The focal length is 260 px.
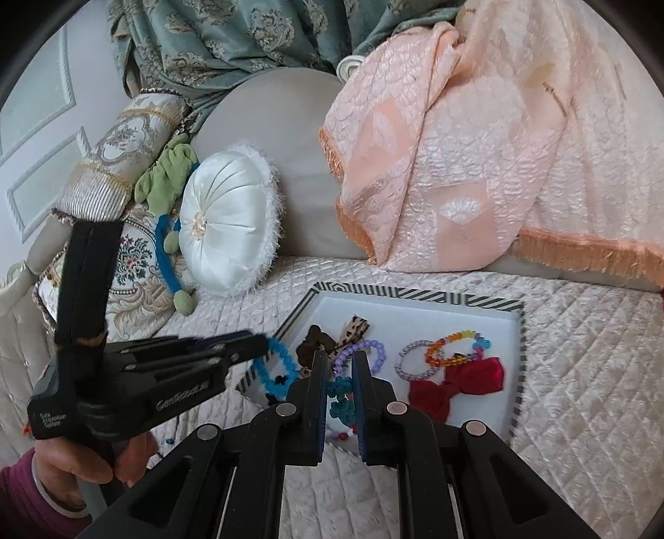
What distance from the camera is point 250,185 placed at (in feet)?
1.597

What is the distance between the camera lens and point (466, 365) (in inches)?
9.81

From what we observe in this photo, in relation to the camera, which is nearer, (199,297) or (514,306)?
(514,306)

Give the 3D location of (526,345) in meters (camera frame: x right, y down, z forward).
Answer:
(0.205, 0.054, 0.215)

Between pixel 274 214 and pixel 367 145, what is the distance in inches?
9.57

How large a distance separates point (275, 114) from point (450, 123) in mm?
387

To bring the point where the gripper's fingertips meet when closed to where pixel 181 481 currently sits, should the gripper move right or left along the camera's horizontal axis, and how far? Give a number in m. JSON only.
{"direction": "left", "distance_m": 0.045}

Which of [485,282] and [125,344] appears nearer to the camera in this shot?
[125,344]

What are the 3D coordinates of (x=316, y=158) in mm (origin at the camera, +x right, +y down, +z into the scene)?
(-36, -277, 468)

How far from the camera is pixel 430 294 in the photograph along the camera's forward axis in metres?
0.332

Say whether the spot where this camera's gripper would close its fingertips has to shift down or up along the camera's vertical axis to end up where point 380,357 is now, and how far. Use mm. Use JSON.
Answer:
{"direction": "down", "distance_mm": 43}

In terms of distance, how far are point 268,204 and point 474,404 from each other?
503 millimetres

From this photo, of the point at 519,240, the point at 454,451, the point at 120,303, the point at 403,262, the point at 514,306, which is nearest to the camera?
the point at 454,451

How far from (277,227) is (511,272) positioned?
0.451 m

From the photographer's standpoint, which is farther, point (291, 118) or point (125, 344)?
point (291, 118)

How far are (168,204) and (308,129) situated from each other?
1.804 feet

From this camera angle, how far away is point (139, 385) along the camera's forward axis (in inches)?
3.32

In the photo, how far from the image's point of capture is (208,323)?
535mm

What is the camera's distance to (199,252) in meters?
0.567

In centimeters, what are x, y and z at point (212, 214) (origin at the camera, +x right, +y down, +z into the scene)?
(-28.1, -18.5, 52.2)

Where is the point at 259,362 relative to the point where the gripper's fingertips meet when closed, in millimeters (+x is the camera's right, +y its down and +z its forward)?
(-62, 19, 71)

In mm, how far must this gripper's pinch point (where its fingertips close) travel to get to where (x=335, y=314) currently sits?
284

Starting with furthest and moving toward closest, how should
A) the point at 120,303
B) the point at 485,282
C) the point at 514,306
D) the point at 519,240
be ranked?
the point at 120,303
the point at 485,282
the point at 519,240
the point at 514,306

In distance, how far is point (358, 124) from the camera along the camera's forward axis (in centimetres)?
37.8

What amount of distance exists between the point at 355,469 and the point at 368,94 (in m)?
0.534

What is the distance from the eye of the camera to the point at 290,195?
550 mm

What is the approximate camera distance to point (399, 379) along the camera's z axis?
0.285 m
